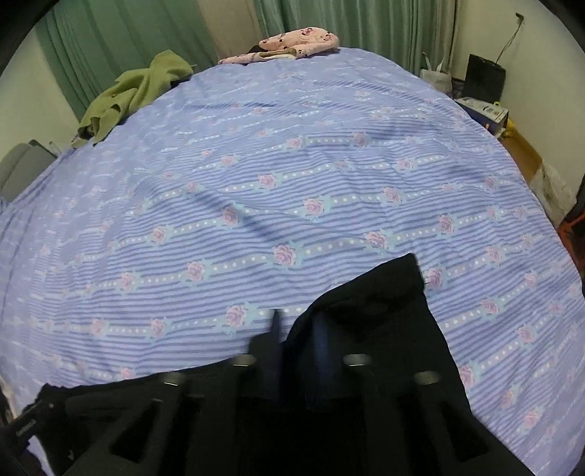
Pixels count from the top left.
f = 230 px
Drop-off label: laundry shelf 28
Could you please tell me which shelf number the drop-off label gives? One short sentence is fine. The label gives shelf number 28.
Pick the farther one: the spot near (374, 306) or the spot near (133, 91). the spot near (133, 91)
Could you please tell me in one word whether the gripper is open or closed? Closed
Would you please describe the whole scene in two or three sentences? A bed is covered with a light blue sheet that has wavy stripes and small pink flowers. A dark piece of fabric lies in the foreground near the blurry gripper, while a green cloth and a pinkish cloth rest along the far edge. Green curtains hang behind the bed, and some dark items sit by the wall on the right.
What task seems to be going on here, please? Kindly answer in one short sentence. The gripper seems to be handling a dark piece of fabric on a bed, perhaps to fold or tidy it.
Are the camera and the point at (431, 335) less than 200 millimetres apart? yes
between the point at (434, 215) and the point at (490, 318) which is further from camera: the point at (434, 215)
